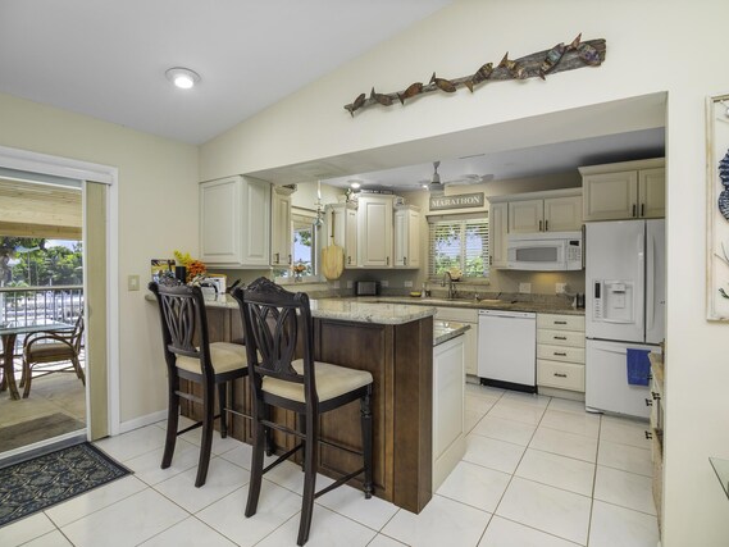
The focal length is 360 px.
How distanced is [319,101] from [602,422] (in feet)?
11.6

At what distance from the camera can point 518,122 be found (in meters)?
1.85

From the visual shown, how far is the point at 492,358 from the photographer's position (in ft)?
13.0

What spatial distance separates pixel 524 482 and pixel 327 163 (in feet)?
8.22

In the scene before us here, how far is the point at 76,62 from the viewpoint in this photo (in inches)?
88.8

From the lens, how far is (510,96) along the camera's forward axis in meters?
1.83

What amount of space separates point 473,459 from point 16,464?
3.08 m

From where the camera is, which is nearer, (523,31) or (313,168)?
(523,31)

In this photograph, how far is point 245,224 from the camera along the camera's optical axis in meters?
3.26

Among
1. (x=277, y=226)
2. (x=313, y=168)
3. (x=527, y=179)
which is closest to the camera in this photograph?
(x=313, y=168)

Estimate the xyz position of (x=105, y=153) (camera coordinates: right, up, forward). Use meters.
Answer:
(-2.00, 0.93, 2.91)

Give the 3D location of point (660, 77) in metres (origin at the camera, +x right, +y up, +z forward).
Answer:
(1.26, 0.83, 1.49)

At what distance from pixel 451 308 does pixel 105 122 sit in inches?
144

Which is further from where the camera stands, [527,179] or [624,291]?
[527,179]

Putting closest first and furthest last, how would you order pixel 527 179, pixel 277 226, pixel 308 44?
1. pixel 308 44
2. pixel 277 226
3. pixel 527 179

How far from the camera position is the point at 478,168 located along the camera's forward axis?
4.16 meters

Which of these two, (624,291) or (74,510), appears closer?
(74,510)

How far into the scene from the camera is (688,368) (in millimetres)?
1477

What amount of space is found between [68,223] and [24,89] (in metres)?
1.82

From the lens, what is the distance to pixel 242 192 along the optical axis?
3.20 m

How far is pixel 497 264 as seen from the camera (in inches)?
175

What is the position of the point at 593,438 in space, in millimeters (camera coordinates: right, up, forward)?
(1801, -1296, 2772)

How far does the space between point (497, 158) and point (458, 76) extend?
196 centimetres
